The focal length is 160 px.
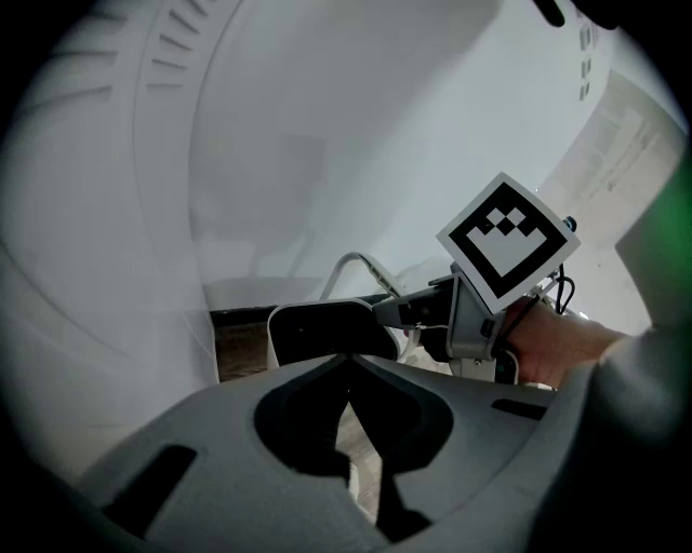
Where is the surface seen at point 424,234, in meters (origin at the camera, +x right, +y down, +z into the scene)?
(0.240, -0.126, 0.463)

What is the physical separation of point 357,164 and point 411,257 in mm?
420

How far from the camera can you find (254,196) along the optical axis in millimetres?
191

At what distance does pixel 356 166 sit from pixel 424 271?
47.8 cm

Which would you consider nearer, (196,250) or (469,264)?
(469,264)

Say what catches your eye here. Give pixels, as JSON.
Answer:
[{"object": "container", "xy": [325, 334]}]

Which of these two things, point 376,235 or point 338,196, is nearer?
point 338,196

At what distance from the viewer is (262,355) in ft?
1.425

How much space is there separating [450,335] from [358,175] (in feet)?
0.800

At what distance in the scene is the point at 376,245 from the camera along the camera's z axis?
1.363ft

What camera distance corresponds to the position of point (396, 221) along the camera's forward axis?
14.28 inches

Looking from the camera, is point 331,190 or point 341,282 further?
point 341,282

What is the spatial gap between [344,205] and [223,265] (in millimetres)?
246

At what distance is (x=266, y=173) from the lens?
0.174 m

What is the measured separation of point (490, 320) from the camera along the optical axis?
0.257 feet

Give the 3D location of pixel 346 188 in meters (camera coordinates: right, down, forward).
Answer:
(0.001, -0.141, 0.243)

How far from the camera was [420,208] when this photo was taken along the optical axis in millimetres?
354

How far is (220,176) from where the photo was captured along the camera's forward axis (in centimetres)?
14.8
